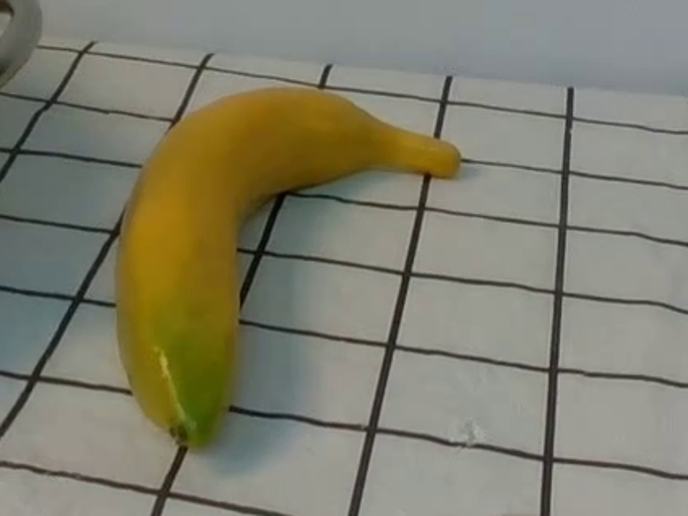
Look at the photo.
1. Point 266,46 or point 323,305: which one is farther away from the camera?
point 266,46
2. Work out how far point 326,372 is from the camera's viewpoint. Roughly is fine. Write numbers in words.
thirty-nine centimetres
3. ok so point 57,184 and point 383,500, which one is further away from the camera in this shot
point 57,184
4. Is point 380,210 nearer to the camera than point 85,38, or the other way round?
point 380,210
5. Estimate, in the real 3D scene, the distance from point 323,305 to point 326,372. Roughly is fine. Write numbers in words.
three centimetres
